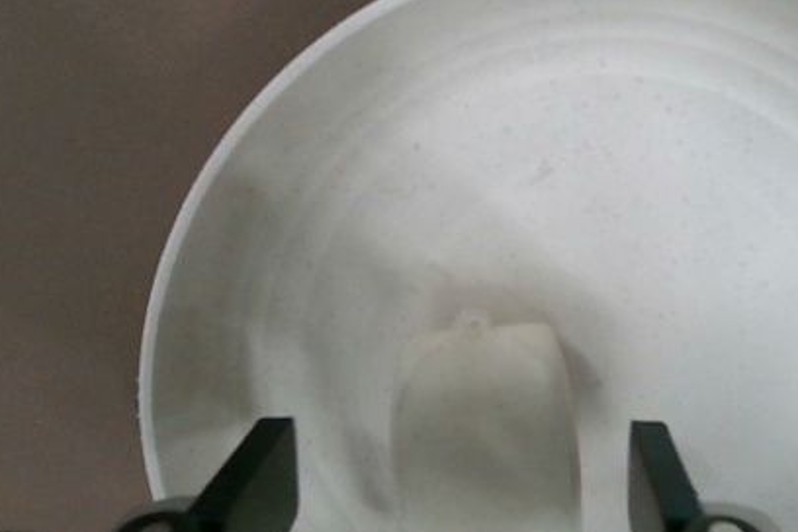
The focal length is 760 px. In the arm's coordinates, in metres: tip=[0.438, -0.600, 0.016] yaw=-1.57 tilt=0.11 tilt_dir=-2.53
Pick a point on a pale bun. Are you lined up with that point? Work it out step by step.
Pale bun: at (487, 489)
Going straight down, the gripper lands at: (461, 480)
Offset right in the picture: about 0.006 m
Offset up in the picture: about 0.006 m
Picture right, in the arm's axes = (cos(yaw), sin(yaw)) = (cos(-1.57), sin(-1.57)) = (0.001, -1.000)
Picture up, in the arm's axes = (-sin(yaw), cos(yaw)) = (1.000, 0.001)
Move = offset right * picture right + offset up * picture up = 0.006 * (0.001, -1.000) + 0.006 * (1.000, 0.001) = (0.006, -0.006) m
Target = tip + move = (0.438, -0.600) + (0.006, -0.006) = (0.444, -0.606) m
Distance to move = sqrt(0.006^2 + (-0.006)^2) = 0.008 m
Lined up (within 0.02 m)? 0.008 < 0.02, so yes
